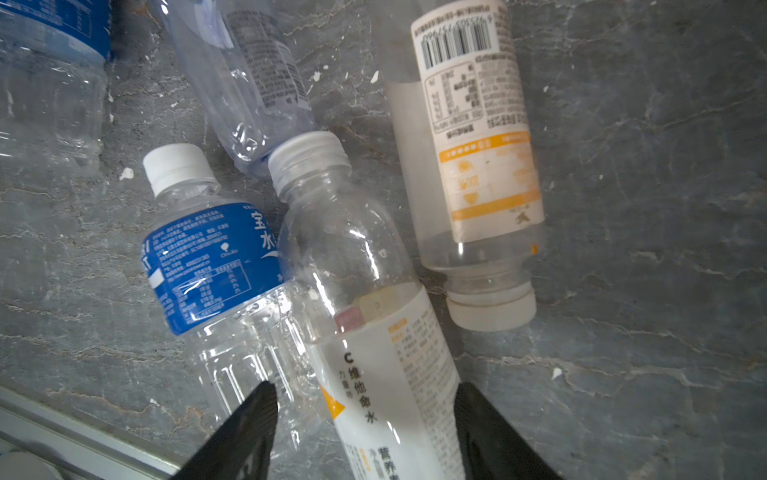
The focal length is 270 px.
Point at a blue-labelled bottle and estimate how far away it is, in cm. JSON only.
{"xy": [209, 249], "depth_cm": 12.5}
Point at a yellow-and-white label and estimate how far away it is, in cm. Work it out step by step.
Pixel: (461, 35)
Opposite edges: (431, 127), (524, 109)
Span in the image = √((524 - 431)² + (127 - 109)²) = 95 px
Actual span ≈ 3.8 cm
Depth = focal length × actual span / span in the image = 270 × 3.8 / 95 = 10.8 cm
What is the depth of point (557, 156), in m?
0.150
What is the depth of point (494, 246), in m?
0.106
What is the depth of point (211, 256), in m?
0.125
